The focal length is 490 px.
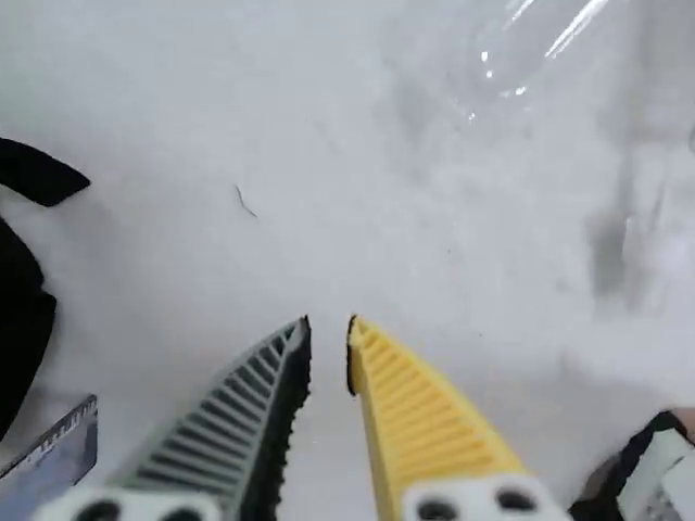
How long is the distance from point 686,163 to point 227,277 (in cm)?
19.8

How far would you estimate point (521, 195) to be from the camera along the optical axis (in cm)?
20.4

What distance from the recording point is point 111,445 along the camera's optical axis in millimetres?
262

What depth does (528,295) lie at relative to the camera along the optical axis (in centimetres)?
21.9

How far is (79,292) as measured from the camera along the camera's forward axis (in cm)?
23.3

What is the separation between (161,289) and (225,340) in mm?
38

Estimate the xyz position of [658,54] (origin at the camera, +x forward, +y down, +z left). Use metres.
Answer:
(0.183, -0.077, -0.117)

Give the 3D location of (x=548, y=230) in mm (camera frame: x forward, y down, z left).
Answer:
(208, -13, -86)

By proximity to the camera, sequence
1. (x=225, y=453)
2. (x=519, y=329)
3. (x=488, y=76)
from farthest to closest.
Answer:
(x=519, y=329) → (x=488, y=76) → (x=225, y=453)

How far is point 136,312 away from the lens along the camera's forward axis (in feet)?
0.77

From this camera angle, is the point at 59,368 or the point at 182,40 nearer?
the point at 182,40

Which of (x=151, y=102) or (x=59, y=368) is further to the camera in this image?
(x=59, y=368)

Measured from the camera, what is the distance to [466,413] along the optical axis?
96 millimetres

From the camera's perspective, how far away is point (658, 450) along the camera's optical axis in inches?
9.07

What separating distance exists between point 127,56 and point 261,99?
5.5 centimetres

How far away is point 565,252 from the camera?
21.1 cm

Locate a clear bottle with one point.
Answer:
[532,45]

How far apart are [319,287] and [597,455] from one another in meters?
0.16
